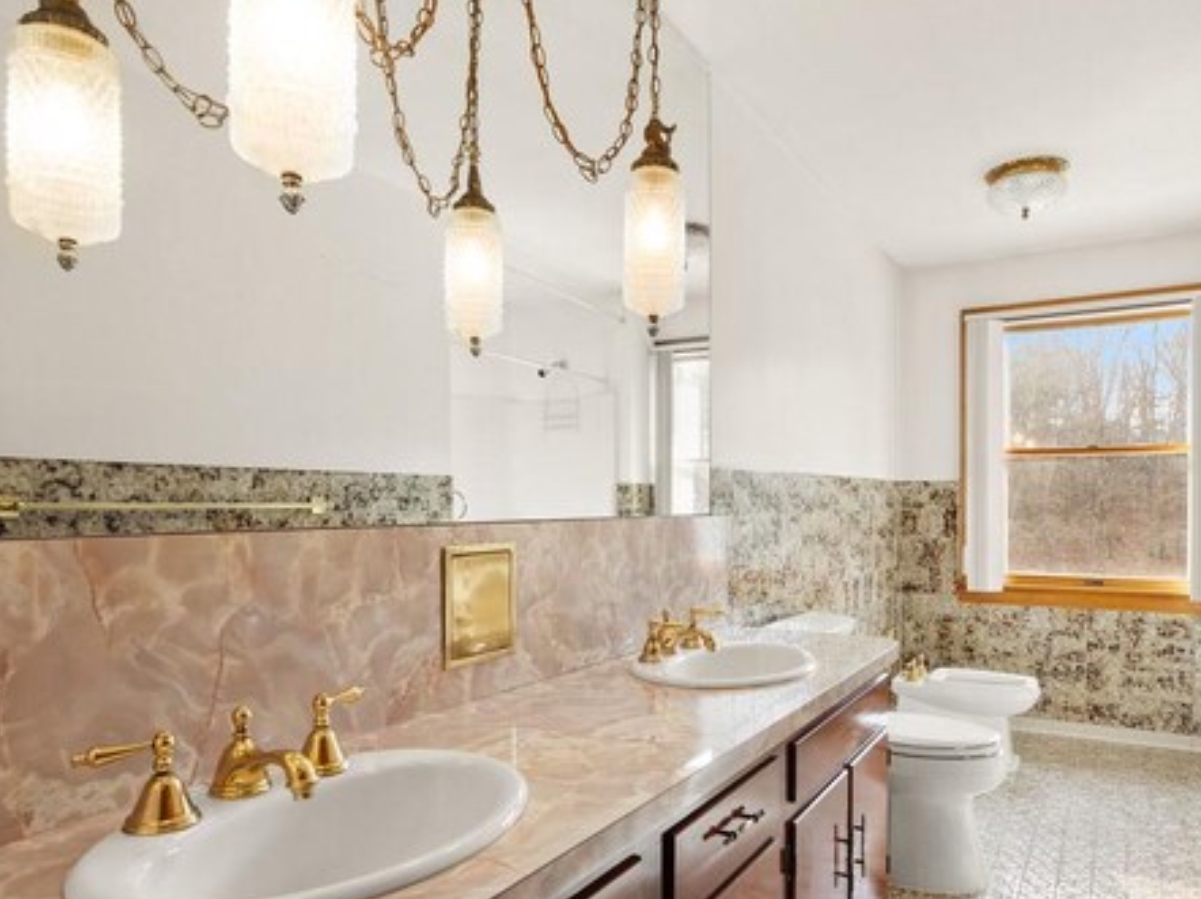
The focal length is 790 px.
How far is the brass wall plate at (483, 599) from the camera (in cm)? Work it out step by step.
Endpoints: (477, 544), (479, 661)
Physical size ~ 22.5 cm
Size in pixels = sqrt((479 - 477)**2 + (661 - 544)**2) = 117 px
Depth = focal length * physical size / size in pixels = 790 * 22.5 / 117 = 151.9 cm
